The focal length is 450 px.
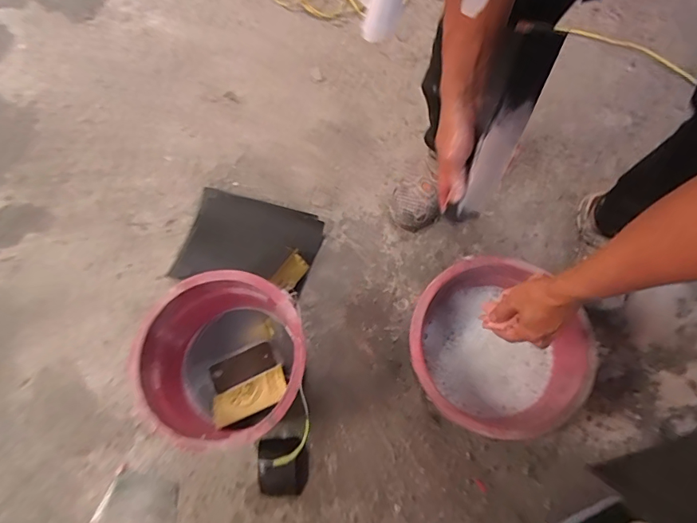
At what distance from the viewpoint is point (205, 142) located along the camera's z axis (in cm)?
112.9

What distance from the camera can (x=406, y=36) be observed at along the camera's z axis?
117.1 cm

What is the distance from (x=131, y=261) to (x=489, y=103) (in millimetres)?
893

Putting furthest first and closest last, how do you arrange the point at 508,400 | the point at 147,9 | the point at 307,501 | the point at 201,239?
the point at 147,9
the point at 201,239
the point at 307,501
the point at 508,400

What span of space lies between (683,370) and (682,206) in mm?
698

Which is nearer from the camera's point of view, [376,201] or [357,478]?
[357,478]

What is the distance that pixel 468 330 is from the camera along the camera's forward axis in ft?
2.579

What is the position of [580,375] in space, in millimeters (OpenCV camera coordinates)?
(342, 167, 661)

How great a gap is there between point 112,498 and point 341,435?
46.7 centimetres

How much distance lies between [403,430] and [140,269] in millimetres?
688

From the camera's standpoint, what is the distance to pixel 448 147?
51.8 centimetres

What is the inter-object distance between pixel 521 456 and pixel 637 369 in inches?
11.34

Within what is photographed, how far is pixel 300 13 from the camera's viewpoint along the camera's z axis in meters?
1.206

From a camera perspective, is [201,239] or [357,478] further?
[201,239]

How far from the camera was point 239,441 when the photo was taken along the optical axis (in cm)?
68.9

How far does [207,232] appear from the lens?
1066 millimetres

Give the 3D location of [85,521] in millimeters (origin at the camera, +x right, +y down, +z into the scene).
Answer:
(-514, 507, 879)

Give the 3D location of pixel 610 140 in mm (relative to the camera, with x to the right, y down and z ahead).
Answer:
(614, -283, 1054)

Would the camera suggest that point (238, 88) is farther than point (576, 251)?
Yes

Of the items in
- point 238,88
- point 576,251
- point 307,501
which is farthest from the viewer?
point 238,88

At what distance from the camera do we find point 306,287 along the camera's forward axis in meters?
0.963

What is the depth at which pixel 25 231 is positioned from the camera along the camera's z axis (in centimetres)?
108.6

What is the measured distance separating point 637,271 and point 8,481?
46.94 inches
